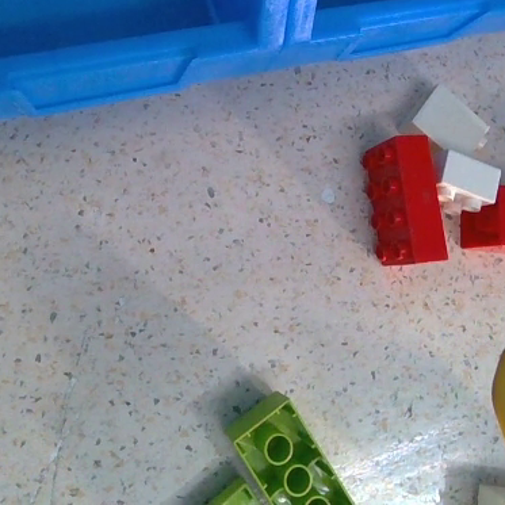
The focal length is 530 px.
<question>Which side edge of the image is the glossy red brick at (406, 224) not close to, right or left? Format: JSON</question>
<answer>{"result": "left"}</answer>
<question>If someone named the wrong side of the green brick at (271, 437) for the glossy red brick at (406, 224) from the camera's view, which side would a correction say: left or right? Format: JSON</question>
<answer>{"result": "right"}</answer>
